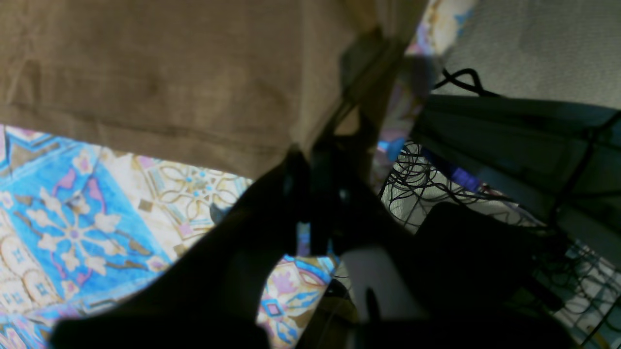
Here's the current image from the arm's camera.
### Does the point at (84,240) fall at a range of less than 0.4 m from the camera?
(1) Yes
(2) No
(1)

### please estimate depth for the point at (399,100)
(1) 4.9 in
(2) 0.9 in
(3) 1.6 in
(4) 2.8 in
(1)

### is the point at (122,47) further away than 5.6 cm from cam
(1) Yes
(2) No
(1)

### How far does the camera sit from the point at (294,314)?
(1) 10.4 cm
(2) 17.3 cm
(2)

